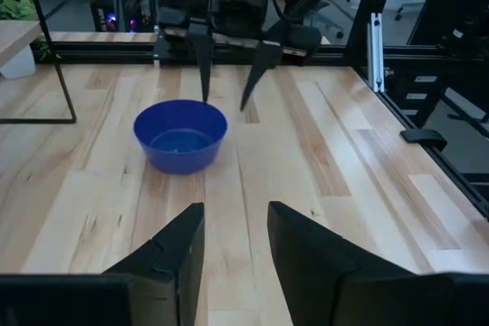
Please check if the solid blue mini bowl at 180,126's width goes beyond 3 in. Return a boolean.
True
